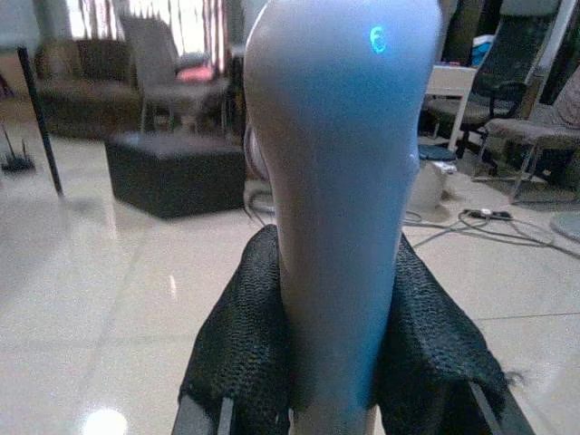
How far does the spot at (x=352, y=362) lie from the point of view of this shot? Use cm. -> 6.4 cm
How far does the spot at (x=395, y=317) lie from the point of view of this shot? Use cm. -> 6.6 cm
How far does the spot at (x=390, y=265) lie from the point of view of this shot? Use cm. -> 6.0 cm
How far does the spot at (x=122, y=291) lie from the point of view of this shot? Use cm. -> 107.3 cm
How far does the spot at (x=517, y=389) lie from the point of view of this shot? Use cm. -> 88.9 cm
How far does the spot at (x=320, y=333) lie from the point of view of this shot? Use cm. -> 6.1 cm
